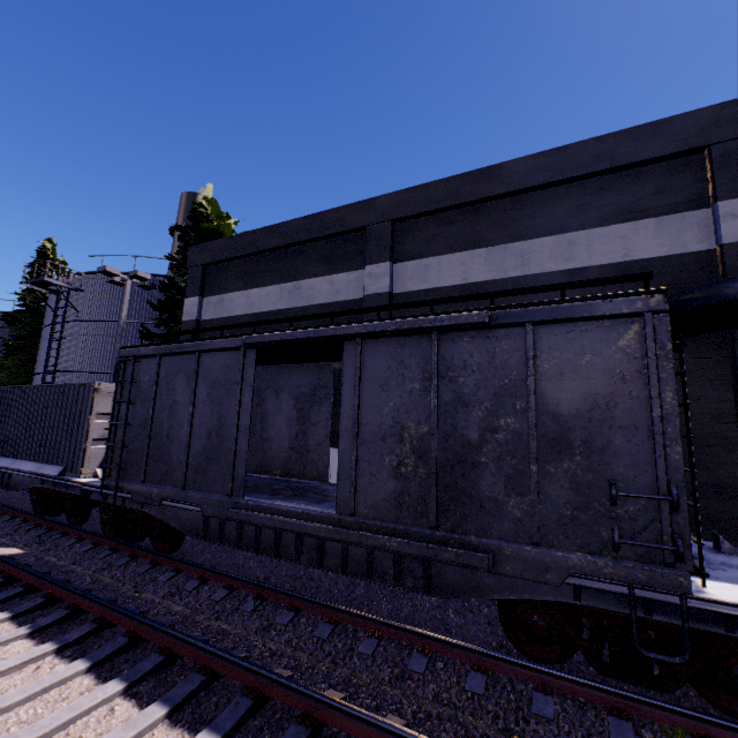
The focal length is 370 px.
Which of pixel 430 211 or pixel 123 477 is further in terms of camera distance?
pixel 430 211

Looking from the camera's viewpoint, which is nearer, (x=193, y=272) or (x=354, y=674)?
(x=354, y=674)

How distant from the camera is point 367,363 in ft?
20.3

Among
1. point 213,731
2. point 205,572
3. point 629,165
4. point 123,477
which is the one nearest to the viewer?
point 213,731

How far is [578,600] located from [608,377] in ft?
9.07

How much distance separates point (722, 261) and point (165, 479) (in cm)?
1315

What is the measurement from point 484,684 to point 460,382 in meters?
3.86

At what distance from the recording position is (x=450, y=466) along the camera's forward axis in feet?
17.4

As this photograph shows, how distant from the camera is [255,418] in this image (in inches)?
429

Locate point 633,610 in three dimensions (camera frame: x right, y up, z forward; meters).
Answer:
(2.98, -2.72, 4.16)

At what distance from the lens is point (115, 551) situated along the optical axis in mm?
8711

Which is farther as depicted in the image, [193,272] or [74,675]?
[193,272]

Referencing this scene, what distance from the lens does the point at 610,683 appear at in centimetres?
475

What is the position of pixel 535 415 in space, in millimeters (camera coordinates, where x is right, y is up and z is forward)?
(2223, -623, 4922)

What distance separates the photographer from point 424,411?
221 inches

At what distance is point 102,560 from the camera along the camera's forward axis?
27.3 feet

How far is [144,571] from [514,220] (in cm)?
1266

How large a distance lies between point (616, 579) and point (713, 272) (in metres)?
7.96

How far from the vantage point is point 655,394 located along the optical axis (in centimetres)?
434

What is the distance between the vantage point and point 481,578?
16.6 ft

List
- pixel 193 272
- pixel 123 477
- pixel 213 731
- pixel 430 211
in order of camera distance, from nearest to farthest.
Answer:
pixel 213 731 → pixel 123 477 → pixel 430 211 → pixel 193 272

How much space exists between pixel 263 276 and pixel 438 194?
7375 mm

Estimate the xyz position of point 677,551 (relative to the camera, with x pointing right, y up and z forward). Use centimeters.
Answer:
(332, -197, 397)
